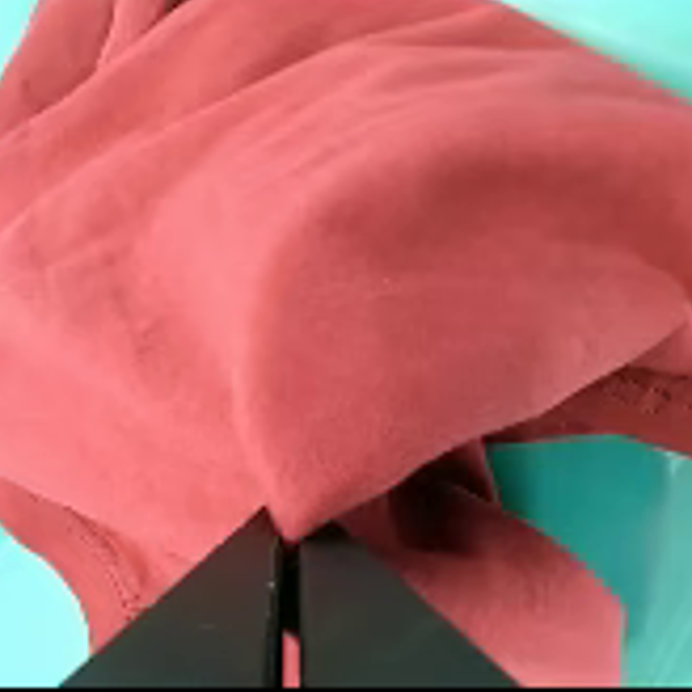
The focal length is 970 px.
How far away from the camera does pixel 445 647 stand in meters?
0.11

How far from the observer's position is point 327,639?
115 millimetres

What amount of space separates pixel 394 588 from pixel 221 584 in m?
0.02

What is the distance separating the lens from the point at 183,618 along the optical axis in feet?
0.39

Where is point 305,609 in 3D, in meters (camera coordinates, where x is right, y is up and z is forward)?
(-0.005, -0.035, 0.126)

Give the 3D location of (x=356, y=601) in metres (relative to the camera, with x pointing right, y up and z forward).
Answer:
(0.001, -0.033, 0.124)

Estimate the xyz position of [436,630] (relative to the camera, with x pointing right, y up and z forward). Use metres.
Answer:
(0.011, -0.034, 0.116)

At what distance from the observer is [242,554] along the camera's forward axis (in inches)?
5.49

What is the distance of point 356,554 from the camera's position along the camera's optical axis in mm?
140

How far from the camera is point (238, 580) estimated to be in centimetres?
13.0

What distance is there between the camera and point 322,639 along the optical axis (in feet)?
0.38

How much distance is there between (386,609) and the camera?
0.12 meters

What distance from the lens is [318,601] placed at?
0.416 ft
